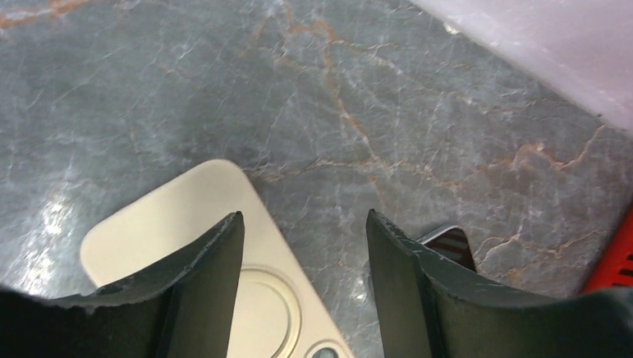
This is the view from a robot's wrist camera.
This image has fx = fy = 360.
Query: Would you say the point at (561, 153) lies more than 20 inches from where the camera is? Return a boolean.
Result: False
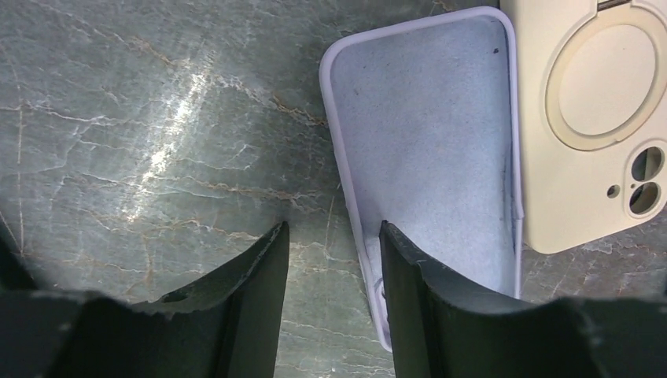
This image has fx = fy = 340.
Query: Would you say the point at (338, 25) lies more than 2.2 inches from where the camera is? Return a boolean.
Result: True
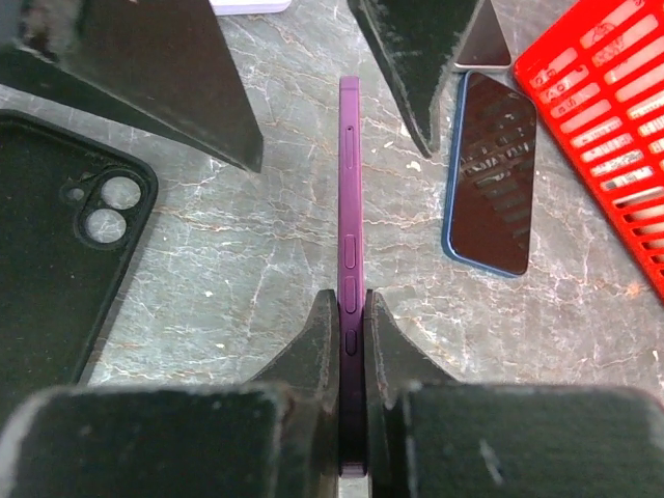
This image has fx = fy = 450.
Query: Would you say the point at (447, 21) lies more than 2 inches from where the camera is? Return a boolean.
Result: True
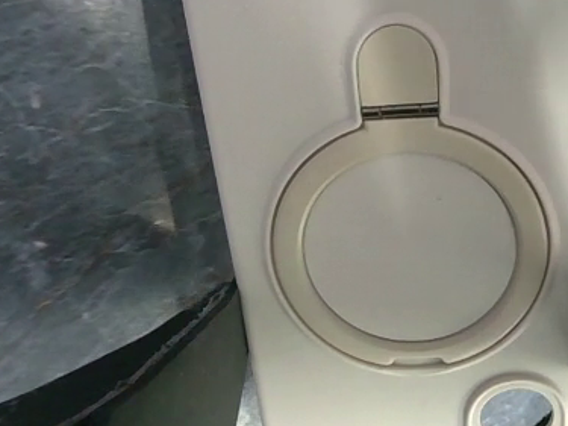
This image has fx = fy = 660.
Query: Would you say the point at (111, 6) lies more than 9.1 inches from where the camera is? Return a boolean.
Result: False
